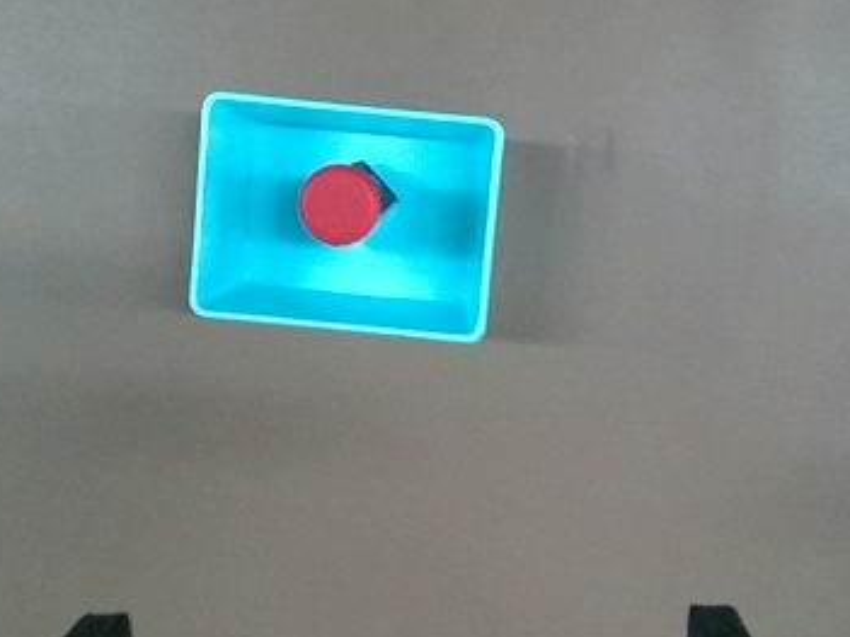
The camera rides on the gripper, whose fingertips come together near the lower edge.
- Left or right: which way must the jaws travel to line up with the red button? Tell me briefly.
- My answer: left.
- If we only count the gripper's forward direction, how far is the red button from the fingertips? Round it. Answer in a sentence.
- I'd say 29cm.
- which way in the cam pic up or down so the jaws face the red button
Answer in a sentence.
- Go up to aim at the red button.
